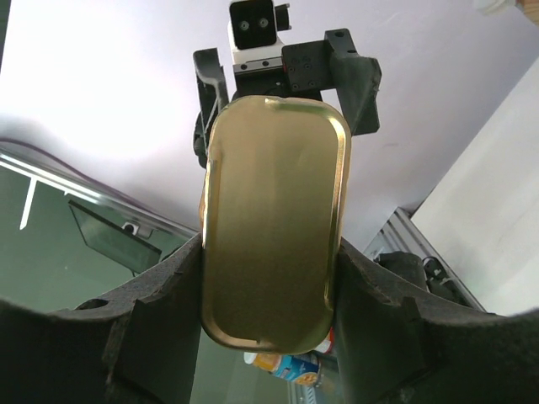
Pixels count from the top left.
Please, the length of the gold tin?
=> 3.6 in
The gold tin width?
=> 2.0 in
What distance is the gold tin from the camera at?
=> 4.7 in
